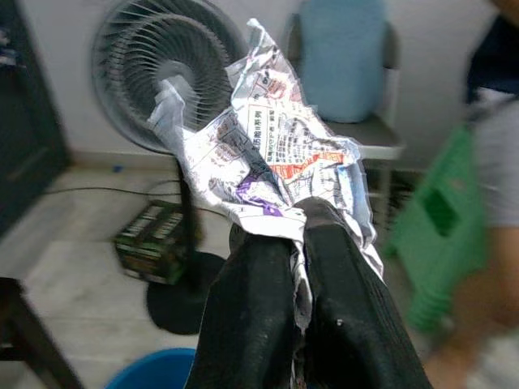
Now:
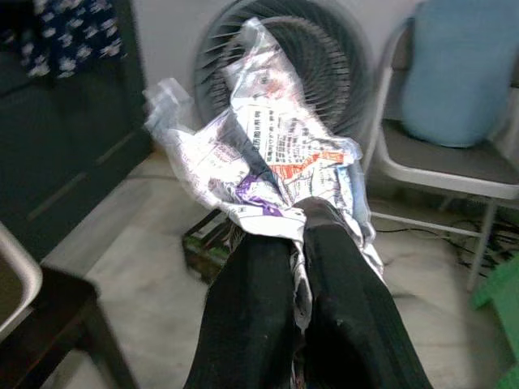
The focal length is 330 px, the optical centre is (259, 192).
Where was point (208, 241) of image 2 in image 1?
[141, 239]
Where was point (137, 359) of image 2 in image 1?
[82, 365]
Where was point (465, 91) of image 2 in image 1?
[349, 75]
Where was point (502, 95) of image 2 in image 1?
[379, 75]
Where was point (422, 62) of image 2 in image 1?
[311, 53]
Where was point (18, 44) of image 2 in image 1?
out of view
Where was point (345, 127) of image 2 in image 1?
hidden
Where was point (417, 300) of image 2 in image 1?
hidden
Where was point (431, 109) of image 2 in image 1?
[325, 93]
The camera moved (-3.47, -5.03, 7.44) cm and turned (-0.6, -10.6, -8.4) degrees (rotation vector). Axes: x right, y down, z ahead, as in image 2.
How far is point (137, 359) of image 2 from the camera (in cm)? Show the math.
In image 1: (82, 365)
Lens distortion: small
Corrected for the turn = (82, 365) rotated by (0.6, 10.6, 8.4) degrees = (134, 326)
Disparity in y = 326 - 359 = -33 px
Pixels from centre = 326 - 192 = 134 px
Depth = (focal length * move down - pixels from centre * move ahead) / disparity = (330 * (-5.03) - 134 * 7.44) / (-33) = (-1659.9 - 996.96) / (-33) = -2656.86 / (-33) = 80.5 cm
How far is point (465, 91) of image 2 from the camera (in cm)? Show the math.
In image 1: (349, 75)
Lens distortion: small
Corrected for the turn = (349, 75) rotated by (0.6, 10.6, 8.4) degrees = (438, 82)
Disparity in x = 438 - 465 = -27 px
Pixels from centre = 438 - 259 = 179 px
Depth = (focal length * move right - pixels from centre * move ahead) / disparity = (330 * (-3.47) - 179 * 7.44) / (-27) = (-1145.1 - 1331.76) / (-27) = -2476.86 / (-27) = 91.7 cm
